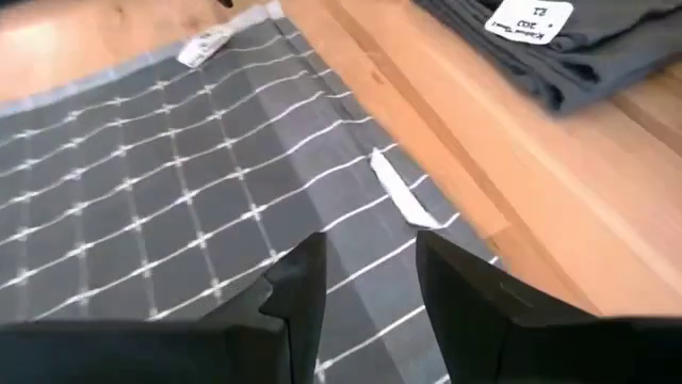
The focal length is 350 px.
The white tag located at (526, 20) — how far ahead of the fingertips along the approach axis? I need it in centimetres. roughly 17.5 cm
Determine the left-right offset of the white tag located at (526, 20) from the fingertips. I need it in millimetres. right 120 mm
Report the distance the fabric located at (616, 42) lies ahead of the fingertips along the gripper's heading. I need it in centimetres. roughly 15.1 cm
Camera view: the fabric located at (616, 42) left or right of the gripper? right
